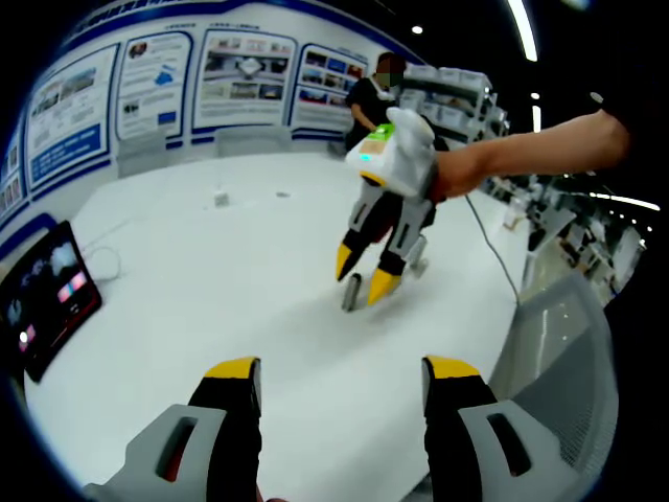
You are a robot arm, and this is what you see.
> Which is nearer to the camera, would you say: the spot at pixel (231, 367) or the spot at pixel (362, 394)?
the spot at pixel (231, 367)
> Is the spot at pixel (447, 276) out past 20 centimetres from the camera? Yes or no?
yes
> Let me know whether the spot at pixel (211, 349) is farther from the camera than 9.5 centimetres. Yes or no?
yes
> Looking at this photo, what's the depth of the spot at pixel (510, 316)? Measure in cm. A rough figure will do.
32 centimetres
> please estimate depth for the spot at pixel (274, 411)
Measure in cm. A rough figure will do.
16 centimetres
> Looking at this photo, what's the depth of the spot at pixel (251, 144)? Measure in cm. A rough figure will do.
96 centimetres
